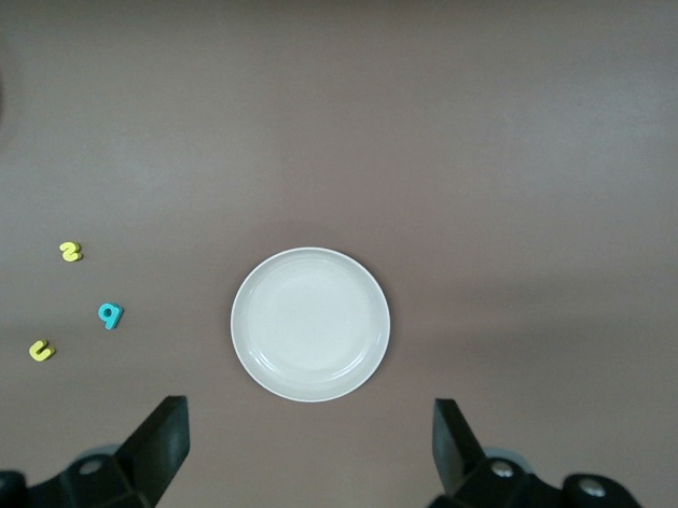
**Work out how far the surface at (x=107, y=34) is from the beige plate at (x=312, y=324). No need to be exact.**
44 centimeters

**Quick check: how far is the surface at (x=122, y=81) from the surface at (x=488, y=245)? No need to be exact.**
50 centimeters

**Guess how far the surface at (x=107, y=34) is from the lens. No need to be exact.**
51 centimeters

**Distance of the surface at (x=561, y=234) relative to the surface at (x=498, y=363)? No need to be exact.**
19 centimeters

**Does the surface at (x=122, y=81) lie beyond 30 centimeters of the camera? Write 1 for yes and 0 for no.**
1

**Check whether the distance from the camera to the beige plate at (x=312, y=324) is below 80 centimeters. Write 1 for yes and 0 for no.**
1

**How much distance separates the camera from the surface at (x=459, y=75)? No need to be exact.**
51 centimeters

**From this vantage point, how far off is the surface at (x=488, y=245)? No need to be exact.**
53 centimeters

